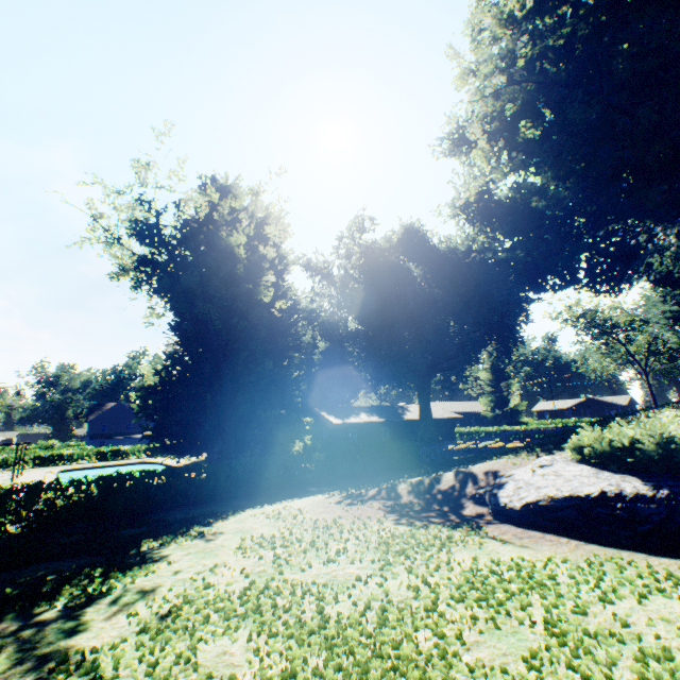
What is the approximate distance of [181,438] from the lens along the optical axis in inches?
869

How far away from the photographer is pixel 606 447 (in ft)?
27.4

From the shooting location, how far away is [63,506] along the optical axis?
13195 mm

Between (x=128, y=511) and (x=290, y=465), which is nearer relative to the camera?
(x=128, y=511)

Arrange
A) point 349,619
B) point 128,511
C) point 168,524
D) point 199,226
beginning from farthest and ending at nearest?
point 199,226 → point 128,511 → point 168,524 → point 349,619

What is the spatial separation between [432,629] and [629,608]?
266 cm

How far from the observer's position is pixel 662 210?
16219 mm

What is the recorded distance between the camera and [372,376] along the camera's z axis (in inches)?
1626

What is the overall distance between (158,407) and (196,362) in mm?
3729

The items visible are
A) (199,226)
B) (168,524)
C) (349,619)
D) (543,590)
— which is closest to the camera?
(349,619)

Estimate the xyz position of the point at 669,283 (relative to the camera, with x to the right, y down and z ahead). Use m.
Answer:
(29.53, -5.09, 30.44)

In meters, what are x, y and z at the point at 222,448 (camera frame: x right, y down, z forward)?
(-8.61, 7.98, 24.92)

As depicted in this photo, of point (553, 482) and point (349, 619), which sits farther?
point (553, 482)

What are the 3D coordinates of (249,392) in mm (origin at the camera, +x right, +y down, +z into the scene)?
(-6492, 3758, 24297)

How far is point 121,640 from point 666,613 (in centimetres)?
679

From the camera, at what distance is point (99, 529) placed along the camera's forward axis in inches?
503

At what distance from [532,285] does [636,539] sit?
21.7 m

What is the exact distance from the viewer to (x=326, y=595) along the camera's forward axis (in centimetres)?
519

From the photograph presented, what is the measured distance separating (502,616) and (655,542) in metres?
4.21

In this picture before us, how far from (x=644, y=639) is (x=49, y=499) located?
17.5 m

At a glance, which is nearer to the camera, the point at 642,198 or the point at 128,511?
the point at 128,511

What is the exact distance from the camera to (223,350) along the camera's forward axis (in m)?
25.5

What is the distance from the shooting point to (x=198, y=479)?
16.4 m
